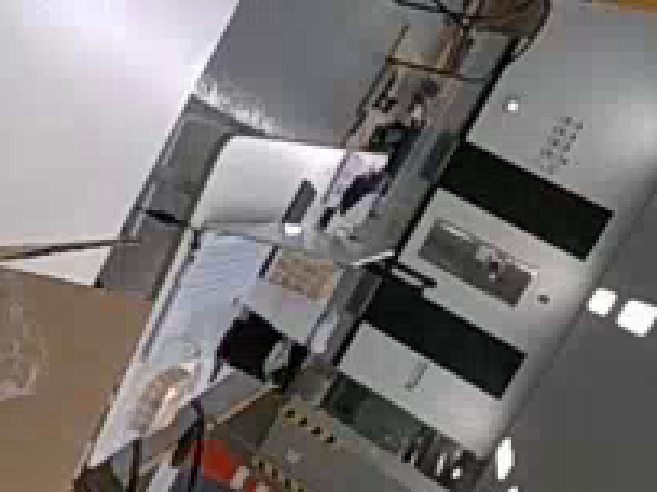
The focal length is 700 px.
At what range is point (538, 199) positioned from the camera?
9.72 m

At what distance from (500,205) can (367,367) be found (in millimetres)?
2881

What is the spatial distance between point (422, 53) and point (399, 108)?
40.3 cm

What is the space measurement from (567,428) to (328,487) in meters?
2.57

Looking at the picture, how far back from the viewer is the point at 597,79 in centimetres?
947.9

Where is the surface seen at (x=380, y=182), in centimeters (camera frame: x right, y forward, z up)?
(13.1, 189.4, 16.7)

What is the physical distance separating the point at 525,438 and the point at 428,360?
1829 millimetres

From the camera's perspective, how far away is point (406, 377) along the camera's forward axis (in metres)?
10.01

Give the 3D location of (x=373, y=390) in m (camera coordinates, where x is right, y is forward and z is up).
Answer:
(0.616, 10.112, -2.059)

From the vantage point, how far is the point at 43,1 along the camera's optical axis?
350mm

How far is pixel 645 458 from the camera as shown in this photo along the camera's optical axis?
4888mm

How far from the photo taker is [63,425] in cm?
24.9

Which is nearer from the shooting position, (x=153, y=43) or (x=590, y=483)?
(x=153, y=43)

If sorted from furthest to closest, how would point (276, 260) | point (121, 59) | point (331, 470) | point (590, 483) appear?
point (331, 470), point (590, 483), point (276, 260), point (121, 59)

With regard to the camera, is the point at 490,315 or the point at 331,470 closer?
the point at 331,470

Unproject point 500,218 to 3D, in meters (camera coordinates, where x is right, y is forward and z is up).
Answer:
(2.275, 9.805, 0.368)

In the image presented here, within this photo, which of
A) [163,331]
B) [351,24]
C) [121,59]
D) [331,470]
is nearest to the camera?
[121,59]

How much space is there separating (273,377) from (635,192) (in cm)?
890.0

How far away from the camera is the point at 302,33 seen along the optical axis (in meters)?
3.04

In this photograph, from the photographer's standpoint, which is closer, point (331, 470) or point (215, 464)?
point (215, 464)

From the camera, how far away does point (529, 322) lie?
9.77 metres

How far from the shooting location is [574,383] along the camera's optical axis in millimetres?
7902

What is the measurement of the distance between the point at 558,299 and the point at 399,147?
4925mm
